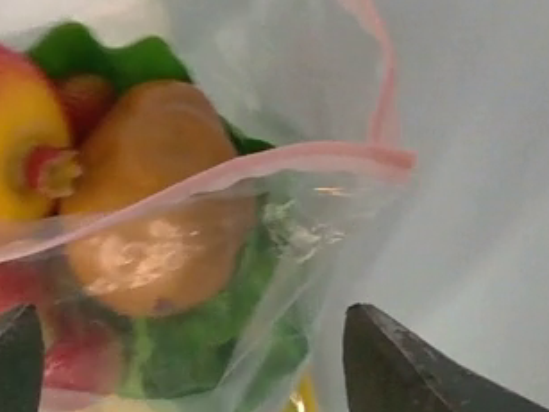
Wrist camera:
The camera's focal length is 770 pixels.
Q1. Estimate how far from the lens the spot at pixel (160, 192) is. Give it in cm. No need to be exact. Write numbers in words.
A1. Twenty-one centimetres.

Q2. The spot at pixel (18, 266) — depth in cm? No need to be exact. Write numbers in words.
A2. Twenty-one centimetres.

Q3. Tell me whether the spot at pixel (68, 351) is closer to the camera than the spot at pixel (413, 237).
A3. Yep.

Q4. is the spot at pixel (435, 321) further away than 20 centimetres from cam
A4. Yep.

